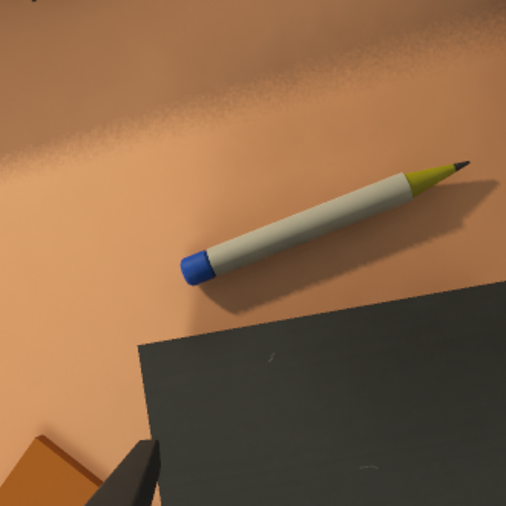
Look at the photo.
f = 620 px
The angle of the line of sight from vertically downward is 9°.
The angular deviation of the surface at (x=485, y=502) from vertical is 90°.
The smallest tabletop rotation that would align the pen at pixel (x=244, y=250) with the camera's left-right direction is 21°.
